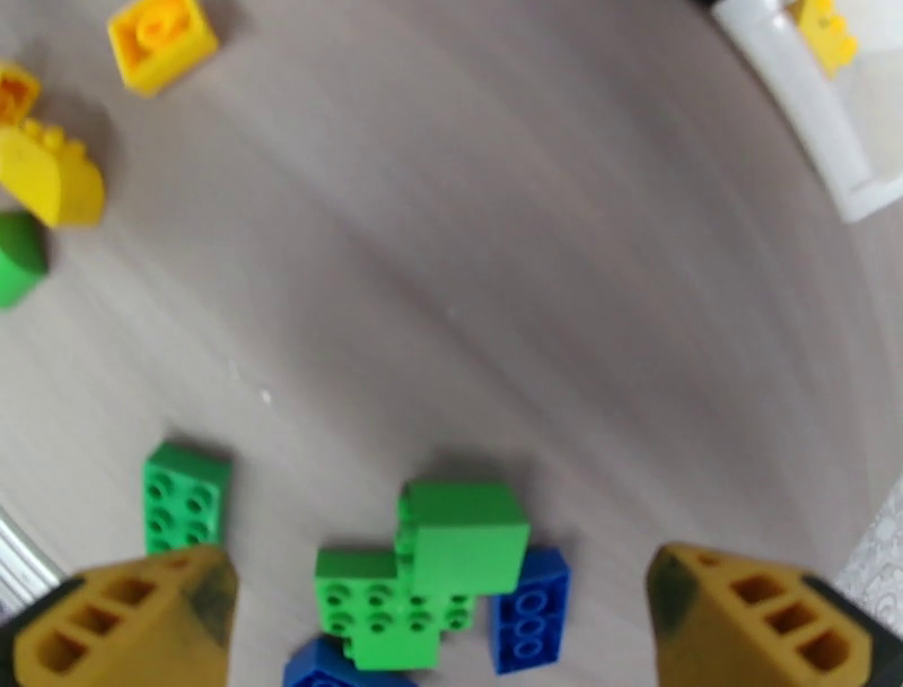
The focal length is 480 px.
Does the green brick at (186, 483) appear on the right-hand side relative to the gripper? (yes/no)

No.

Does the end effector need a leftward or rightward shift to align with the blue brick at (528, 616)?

Right.

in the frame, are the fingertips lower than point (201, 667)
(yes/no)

No.

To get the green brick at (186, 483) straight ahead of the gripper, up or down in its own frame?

Down.

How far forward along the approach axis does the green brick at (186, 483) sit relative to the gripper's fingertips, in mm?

About 47 millimeters.

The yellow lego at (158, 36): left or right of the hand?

Left.

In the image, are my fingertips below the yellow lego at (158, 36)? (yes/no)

Yes.

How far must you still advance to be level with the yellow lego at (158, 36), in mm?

About 85 millimeters.

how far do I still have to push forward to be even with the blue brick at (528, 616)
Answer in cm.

About 4.5 centimeters.

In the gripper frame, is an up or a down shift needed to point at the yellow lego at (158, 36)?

Up.

